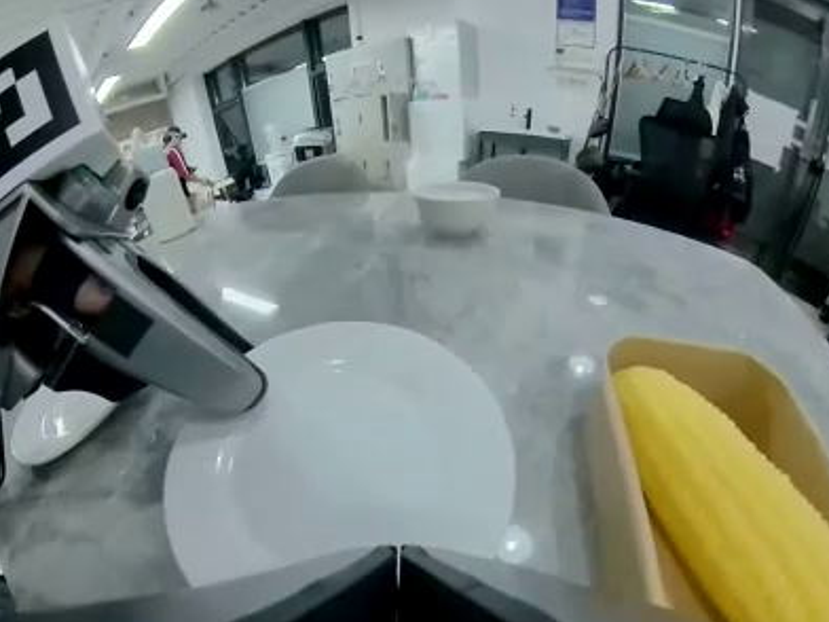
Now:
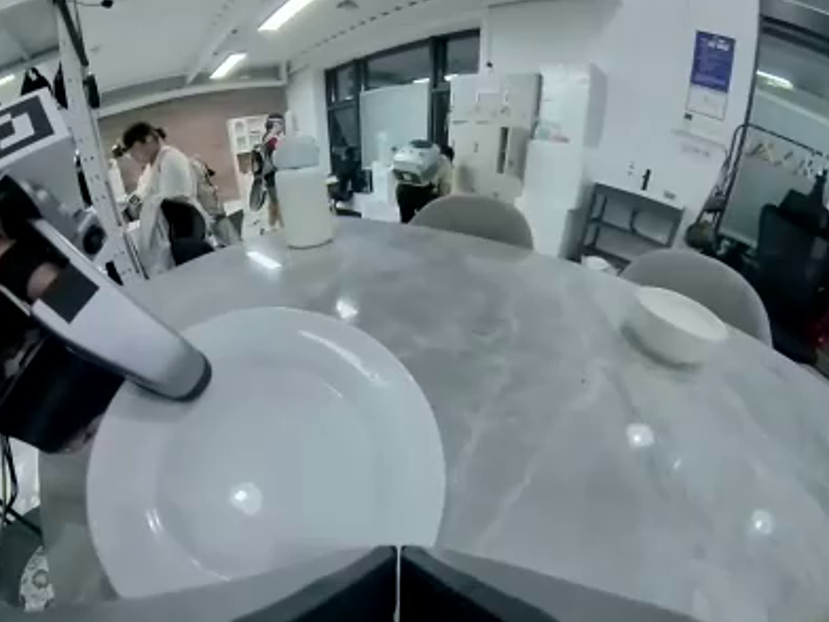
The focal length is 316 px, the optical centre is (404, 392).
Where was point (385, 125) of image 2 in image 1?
[272, 117]
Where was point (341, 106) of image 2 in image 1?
[226, 107]
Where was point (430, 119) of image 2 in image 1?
[315, 102]
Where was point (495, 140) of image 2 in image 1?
[377, 109]
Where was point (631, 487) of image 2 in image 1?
[371, 316]
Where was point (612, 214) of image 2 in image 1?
[502, 157]
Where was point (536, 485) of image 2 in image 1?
[287, 331]
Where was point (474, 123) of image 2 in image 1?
[354, 97]
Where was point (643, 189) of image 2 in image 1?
[528, 128]
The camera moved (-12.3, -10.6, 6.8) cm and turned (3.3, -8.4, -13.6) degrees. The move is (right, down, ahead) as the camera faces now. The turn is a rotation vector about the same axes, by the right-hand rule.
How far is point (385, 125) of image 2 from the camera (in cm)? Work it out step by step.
Match in image 1: (272, 117)
Lens distortion: too large to triangulate
Depth ~ 370.2 cm
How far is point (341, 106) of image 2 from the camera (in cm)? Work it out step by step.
Match in image 1: (226, 107)
Lens distortion: too large to triangulate
Depth ~ 397.6 cm
